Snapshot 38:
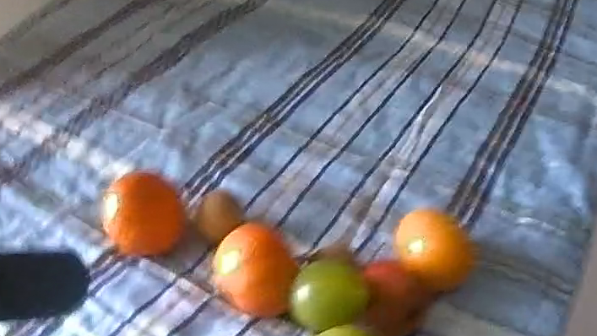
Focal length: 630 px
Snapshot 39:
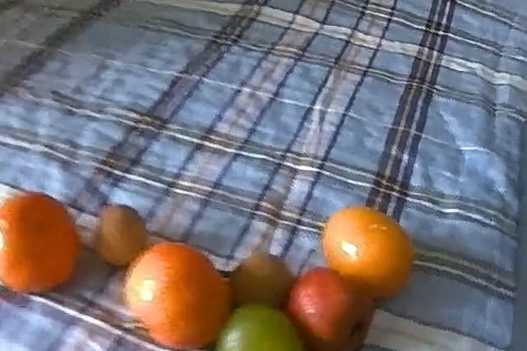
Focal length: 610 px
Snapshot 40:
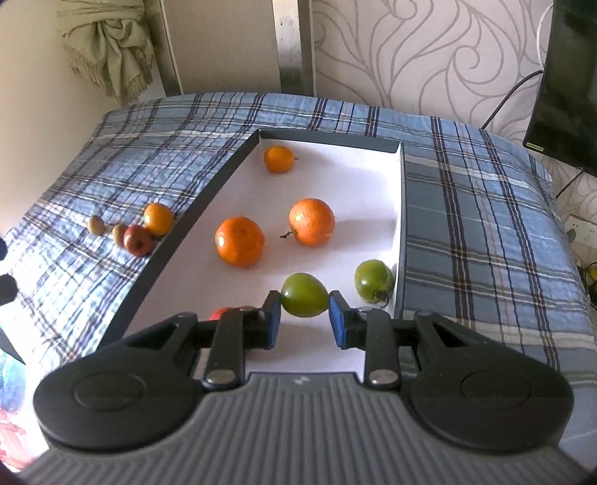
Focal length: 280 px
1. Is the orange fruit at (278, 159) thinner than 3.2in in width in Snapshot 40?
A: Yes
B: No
A
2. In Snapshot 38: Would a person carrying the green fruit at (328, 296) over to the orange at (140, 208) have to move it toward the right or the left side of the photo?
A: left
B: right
A
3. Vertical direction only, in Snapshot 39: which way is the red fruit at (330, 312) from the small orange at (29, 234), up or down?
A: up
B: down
B
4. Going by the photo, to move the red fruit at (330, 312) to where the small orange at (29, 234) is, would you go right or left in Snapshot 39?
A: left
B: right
A
